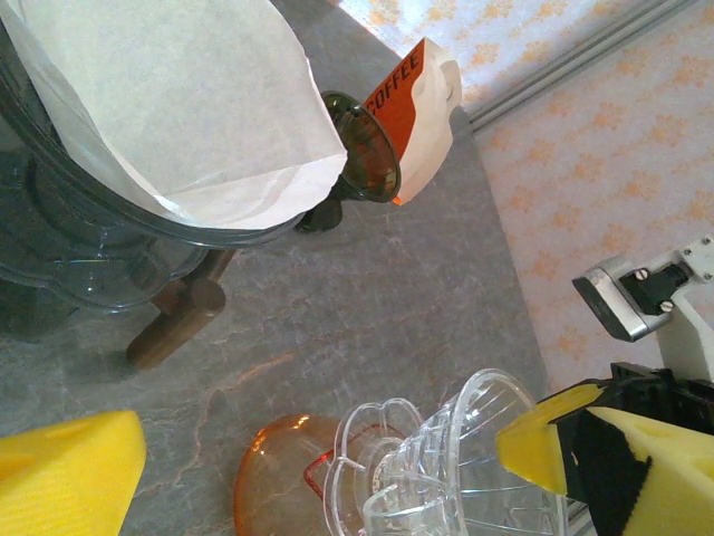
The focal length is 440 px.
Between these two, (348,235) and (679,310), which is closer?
(679,310)

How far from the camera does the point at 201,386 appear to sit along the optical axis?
28.3cm

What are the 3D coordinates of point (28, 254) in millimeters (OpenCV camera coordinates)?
(-110, -5, 148)

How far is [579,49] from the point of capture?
783 millimetres

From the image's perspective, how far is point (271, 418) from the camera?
31.2 centimetres

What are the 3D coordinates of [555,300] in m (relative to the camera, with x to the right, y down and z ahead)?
(0.364, 0.057, 0.782)

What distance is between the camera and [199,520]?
253 mm

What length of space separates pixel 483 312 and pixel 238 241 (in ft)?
1.815

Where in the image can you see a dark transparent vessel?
(78, 240)

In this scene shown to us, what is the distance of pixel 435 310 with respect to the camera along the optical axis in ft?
1.734

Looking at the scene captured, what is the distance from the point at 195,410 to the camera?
27.5 cm

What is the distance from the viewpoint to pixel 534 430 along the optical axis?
224 mm

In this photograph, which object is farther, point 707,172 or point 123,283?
point 707,172

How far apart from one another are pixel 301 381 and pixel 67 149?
10.68 inches

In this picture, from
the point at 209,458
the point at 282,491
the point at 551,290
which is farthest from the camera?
the point at 551,290

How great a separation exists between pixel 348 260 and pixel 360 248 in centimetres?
3.0

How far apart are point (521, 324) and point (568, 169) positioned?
1.020ft

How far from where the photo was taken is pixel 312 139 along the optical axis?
0.146 meters
